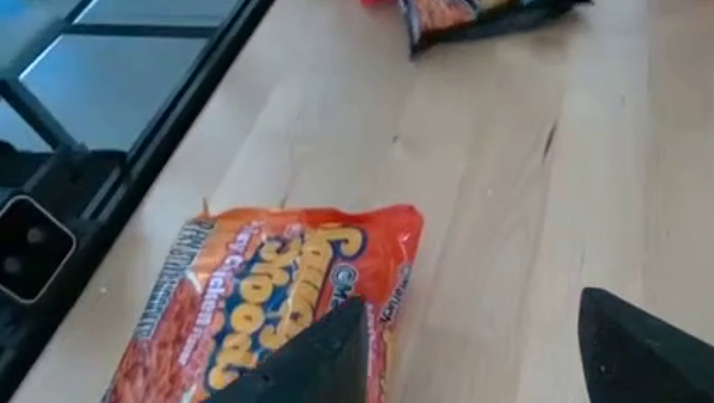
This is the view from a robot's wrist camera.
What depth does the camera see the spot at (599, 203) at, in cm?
I'd estimate 26.5cm.
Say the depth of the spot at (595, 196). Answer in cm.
Around 26.8cm.
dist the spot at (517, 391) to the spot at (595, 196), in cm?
Around 11.1cm, point to point.
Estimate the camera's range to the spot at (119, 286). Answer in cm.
Maybe 30.2cm.
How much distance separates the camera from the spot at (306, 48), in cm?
Roughly 40.5cm from the viewpoint.
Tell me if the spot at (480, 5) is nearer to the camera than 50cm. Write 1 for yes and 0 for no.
1
